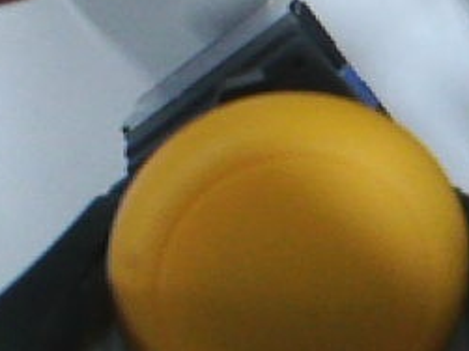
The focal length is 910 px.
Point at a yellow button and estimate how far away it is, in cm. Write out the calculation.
Position in the image: (288, 258)
Edge pixels: (109, 266), (468, 266)
Size in pixels = 468 − 109 = 359 px
Real size ≈ 4.0 cm
Distance from the camera = focal length × real size / size in pixels = 910 × 4.0 / 359 = 10.1 cm
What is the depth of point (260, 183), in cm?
10.1
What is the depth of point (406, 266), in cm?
10.1
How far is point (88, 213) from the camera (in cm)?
11.7
